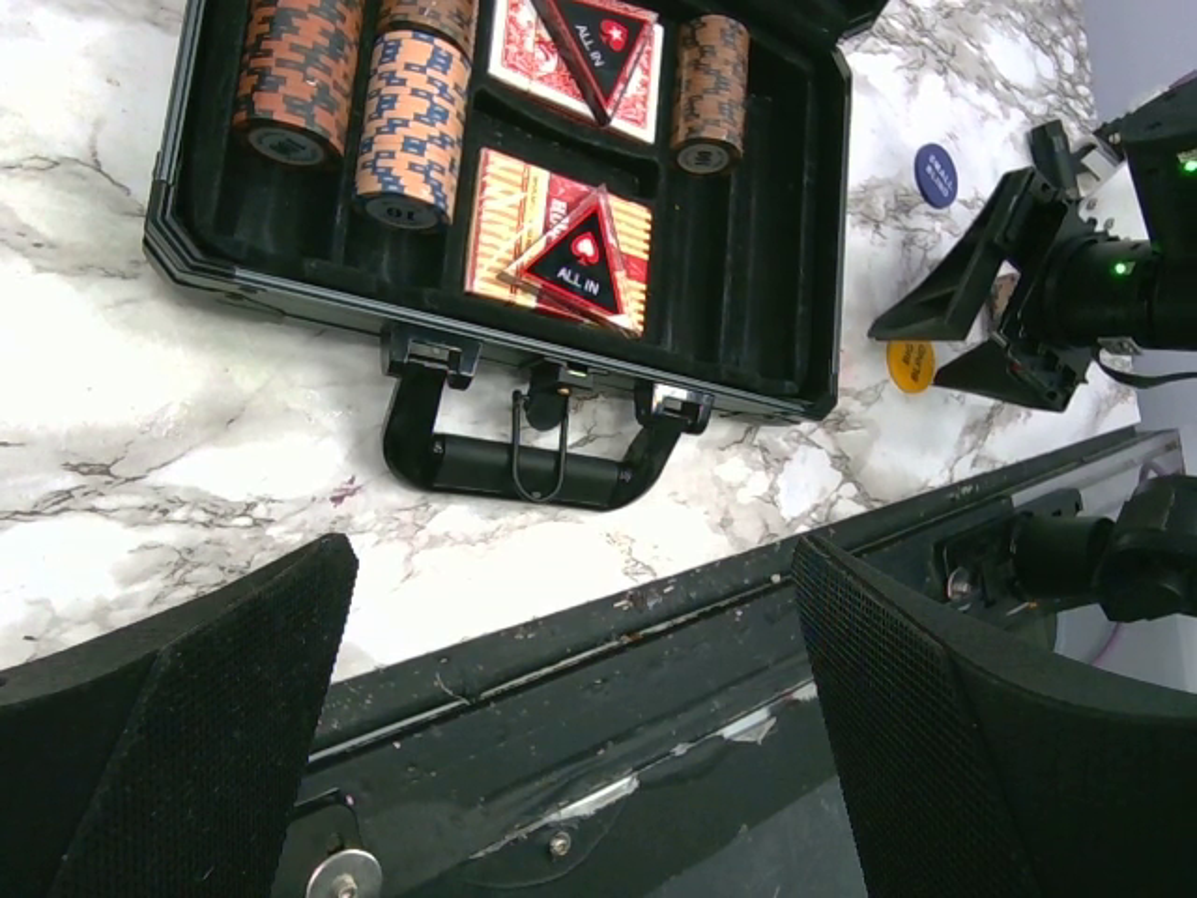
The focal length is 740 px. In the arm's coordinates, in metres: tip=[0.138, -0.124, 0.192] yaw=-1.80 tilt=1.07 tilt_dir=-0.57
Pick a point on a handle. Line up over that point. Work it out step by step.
Handle: at (442, 463)
Spot straight below the gripper: (355, 537)
Offset right in the image ≈ 0.030 m
Offset up in the image ≈ 0.031 m
Image right, in the arm's axes = (cos(yaw), sin(yaw)) = (cos(-1.80), sin(-1.80)) = (-0.227, -0.974)
Image up, in the arm's axes = (-sin(yaw), cos(yaw)) = (0.974, -0.227)
Move = offset right × image right + offset up × image up = 0.030 × (-0.227, -0.974) + 0.031 × (0.974, -0.227) = (0.023, -0.036) m
New position = tip + move = (0.138, -0.124) + (0.023, -0.036) = (0.161, -0.160) m
Length of the move = √(0.023² + (-0.036)²) = 0.043 m
Lined up to begin with (within 0.02 m)? 0.043 ≥ 0.02, so no
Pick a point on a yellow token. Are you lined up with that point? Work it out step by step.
Yellow token: at (911, 360)
Spot straight below the gripper: (355, 537)
Offset right in the image ≈ 0.371 m
Offset up in the image ≈ 0.121 m
Image right, in the arm's axes = (cos(yaw), sin(yaw)) = (cos(-1.80), sin(-1.80)) = (-0.227, -0.974)
Image up, in the arm's axes = (-sin(yaw), cos(yaw)) = (0.974, -0.227)
Move = offset right × image right + offset up × image up = 0.371 × (-0.227, -0.974) + 0.121 × (0.974, -0.227) = (0.034, -0.389) m
New position = tip + move = (0.138, -0.124) + (0.034, -0.389) = (0.172, -0.513) m
Length of the move = √(0.034² + (-0.389)²) = 0.390 m
Lined up (within 0.02 m)? 0.390 ≥ 0.02, so no
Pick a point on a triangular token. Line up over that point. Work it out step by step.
Triangular token: at (601, 38)
Spot straight below the gripper: (355, 537)
Offset right in the image ≈ 0.096 m
Offset up in the image ≈ 0.235 m
Image right, in the arm's axes = (cos(yaw), sin(yaw)) = (cos(-1.80), sin(-1.80)) = (-0.227, -0.974)
Image up, in the arm's axes = (-sin(yaw), cos(yaw)) = (0.974, -0.227)
Move = offset right × image right + offset up × image up = 0.096 × (-0.227, -0.974) + 0.235 × (0.974, -0.227) = (0.207, -0.147) m
New position = tip + move = (0.138, -0.124) + (0.207, -0.147) = (0.345, -0.271) m
Length of the move = √(0.207² + (-0.147)²) = 0.254 m
Lined up to begin with (within 0.02 m)? 0.254 ≥ 0.02, so no
